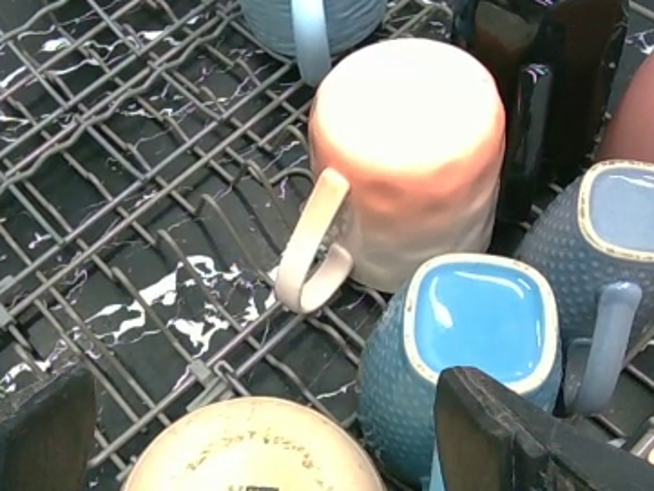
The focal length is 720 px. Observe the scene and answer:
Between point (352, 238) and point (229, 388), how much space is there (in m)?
0.095

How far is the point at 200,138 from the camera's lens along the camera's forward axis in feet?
1.397

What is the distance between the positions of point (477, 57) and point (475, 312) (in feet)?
0.468

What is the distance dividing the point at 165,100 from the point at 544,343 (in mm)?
308

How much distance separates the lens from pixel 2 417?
0.104 meters

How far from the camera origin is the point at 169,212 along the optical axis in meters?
0.409

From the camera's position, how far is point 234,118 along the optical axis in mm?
433

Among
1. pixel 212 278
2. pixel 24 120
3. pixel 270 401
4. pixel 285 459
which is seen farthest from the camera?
pixel 24 120

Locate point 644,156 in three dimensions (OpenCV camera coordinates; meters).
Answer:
(0.133, -0.037, 0.306)

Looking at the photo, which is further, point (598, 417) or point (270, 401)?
point (598, 417)

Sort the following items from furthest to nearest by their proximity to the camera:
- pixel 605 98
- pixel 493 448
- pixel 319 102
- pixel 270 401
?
pixel 605 98
pixel 319 102
pixel 270 401
pixel 493 448

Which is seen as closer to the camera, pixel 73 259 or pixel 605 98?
pixel 605 98

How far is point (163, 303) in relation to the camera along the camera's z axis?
37.8cm

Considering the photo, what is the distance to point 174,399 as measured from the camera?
0.344 m

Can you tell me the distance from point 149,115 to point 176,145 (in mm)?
32

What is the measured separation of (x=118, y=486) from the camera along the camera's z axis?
0.327 metres

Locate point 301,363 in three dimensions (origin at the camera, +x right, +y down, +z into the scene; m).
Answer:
(-0.013, 0.059, 0.353)

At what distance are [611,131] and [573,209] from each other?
0.255 ft

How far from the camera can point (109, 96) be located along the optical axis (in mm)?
452

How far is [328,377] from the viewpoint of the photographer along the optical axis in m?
0.347

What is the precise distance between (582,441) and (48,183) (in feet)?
1.293

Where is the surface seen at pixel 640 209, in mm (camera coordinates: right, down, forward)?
(116, -13, 269)

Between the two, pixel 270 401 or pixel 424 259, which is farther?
pixel 424 259
